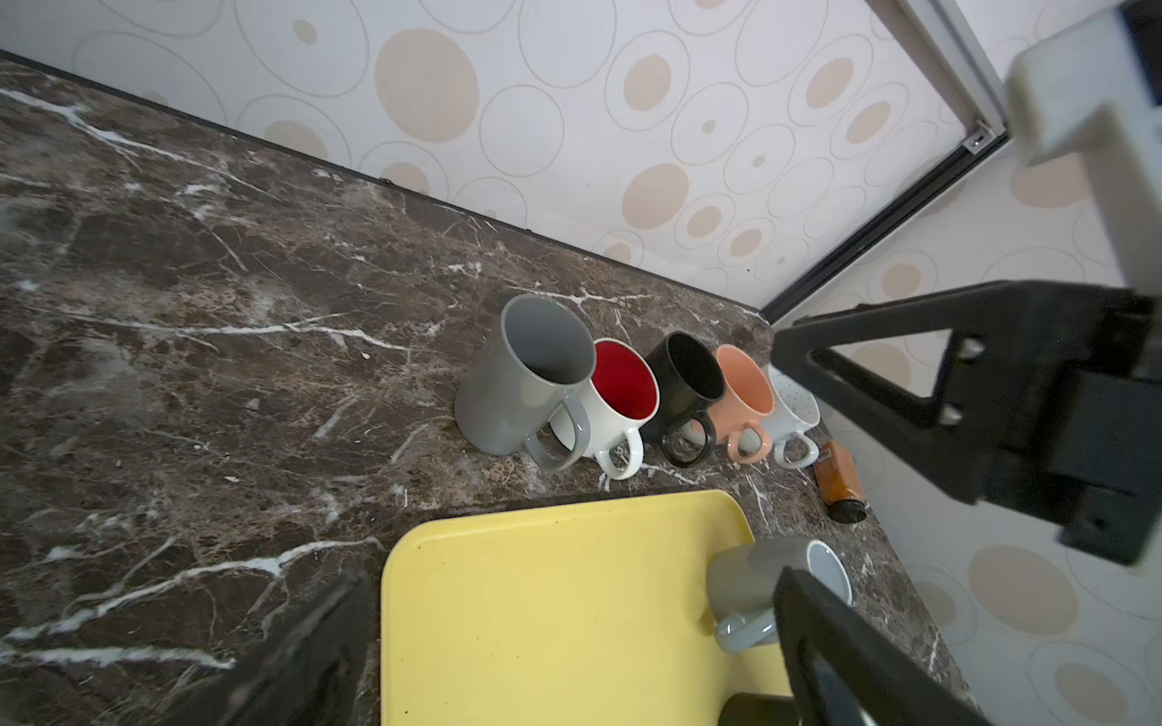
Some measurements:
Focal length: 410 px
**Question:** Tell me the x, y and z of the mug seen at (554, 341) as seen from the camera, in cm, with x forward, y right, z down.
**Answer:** (34.8, -1.9, -1.8)

